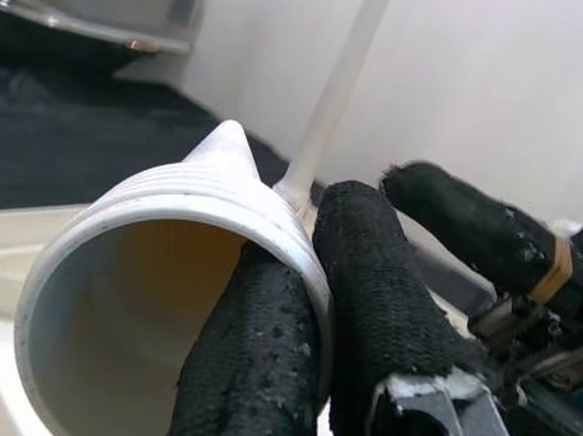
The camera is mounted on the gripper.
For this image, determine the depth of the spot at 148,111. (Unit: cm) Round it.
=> I'd estimate 85 centimetres.
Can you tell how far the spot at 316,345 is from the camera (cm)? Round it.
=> It's roughly 6 centimetres from the lens.
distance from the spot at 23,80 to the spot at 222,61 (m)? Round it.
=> approx 0.35 metres
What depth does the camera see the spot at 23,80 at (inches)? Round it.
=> Depth: 29 inches.
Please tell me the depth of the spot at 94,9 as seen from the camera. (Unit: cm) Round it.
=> It's about 80 centimetres away.
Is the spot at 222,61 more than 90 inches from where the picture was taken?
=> no
